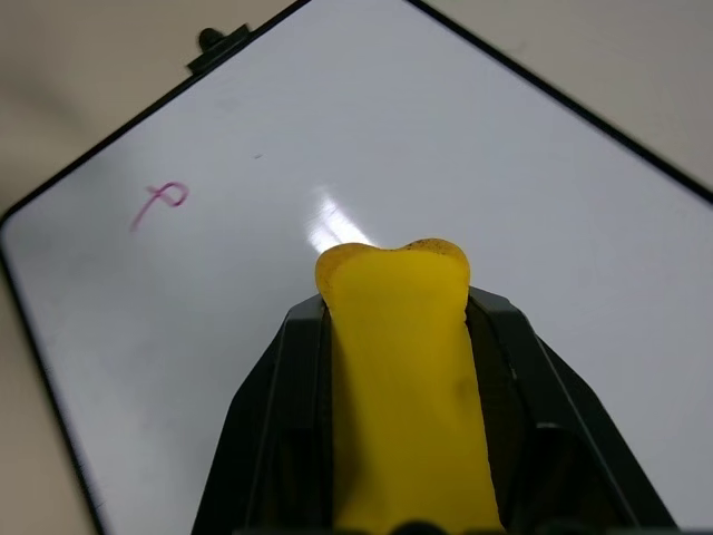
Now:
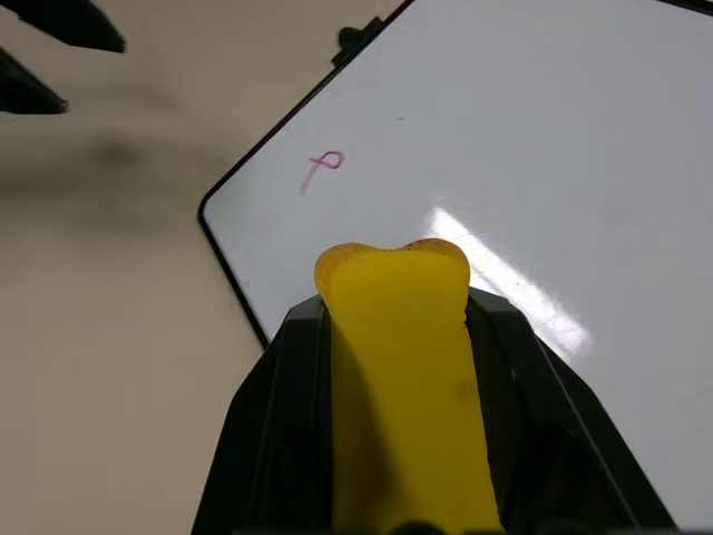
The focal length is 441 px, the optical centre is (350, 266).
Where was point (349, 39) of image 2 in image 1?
[212, 44]
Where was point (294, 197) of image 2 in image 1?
[122, 235]
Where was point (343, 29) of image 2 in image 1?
[205, 30]
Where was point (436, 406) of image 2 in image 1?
moved
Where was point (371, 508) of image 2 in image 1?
moved
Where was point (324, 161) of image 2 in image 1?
[164, 193]
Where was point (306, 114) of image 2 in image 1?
[149, 128]
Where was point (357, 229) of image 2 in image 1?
[194, 288]
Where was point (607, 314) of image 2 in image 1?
hidden
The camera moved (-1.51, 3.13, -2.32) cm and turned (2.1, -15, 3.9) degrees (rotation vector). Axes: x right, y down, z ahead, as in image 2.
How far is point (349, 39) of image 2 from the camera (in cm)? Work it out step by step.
Match in image 1: (212, 44)
Lens distortion: small
With the camera's turn undone = (212, 44) rotated by (-2.1, 15, -3.9) degrees = (320, 79)
Parallax in y = 79 − 39 = 40 px
Pixels from centre = 79 − 266 = -187 px
Depth = (focal length × move down − pixels from centre × move ahead) / parallax = (441 × 3.13 − (-187) × (-2.32)) / 40 = (1380.33 − 433.84) / 40 = 946.49 / 40 = 23.7 cm
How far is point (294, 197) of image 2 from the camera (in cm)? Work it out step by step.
Match in image 1: (122, 235)
Lens distortion: small
With the camera's turn undone = (122, 235) rotated by (-2.1, 15, -3.9) degrees = (253, 264)
Parallax in y = 264 − 197 = 67 px
Pixels from centre = 264 − 266 = -2 px
Depth = (focal length × move down − pixels from centre × move ahead) / parallax = (441 × 3.13 − (-2) × (-2.32)) / 67 = (1380.33 − 4.64) / 67 = 1375.69 / 67 = 20.5 cm
